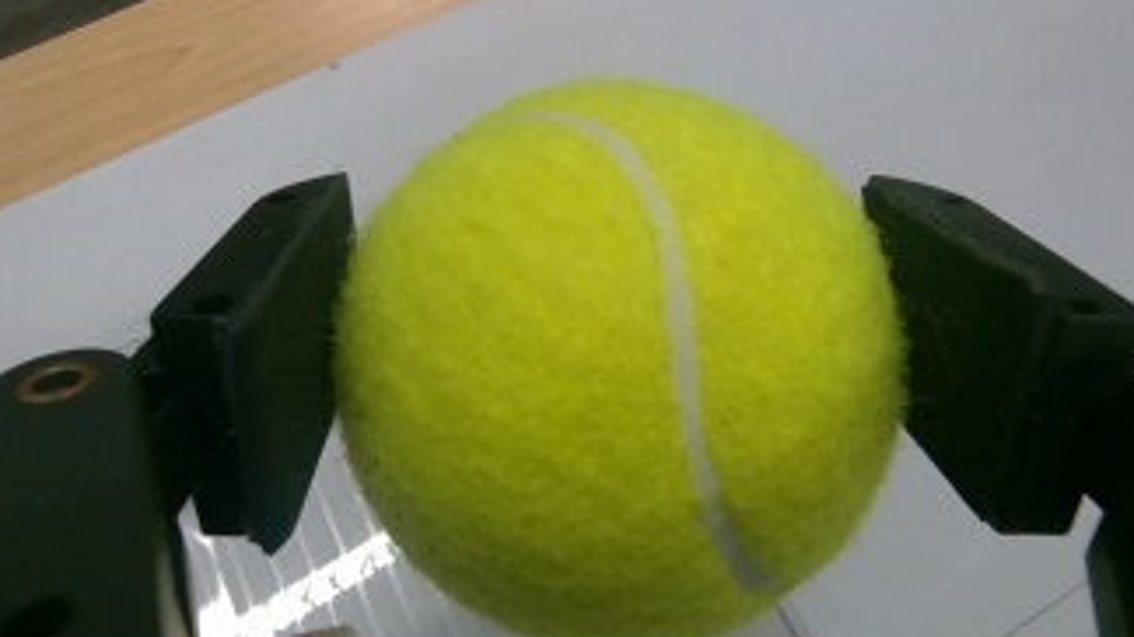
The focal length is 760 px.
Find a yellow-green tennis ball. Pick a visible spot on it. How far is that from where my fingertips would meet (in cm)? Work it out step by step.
Where the fingertips would meet: pixel (590, 261), depth ≈ 10.8 cm
Yellow-green tennis ball: pixel (621, 330), depth ≈ 7.7 cm
Forward = object depth - fingertip depth = 7.7 - 10.8 = -3.1 cm
Right of the fingertips ≈ 0.2 cm
Down from the fingertips ≈ 0.8 cm
Total distance = √(forward² + right² + down²) = √((-3.1)² + 0.2² + 0.8²) = 3.2 cm
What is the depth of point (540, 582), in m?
0.08
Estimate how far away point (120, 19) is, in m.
0.36
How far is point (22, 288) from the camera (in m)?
0.28
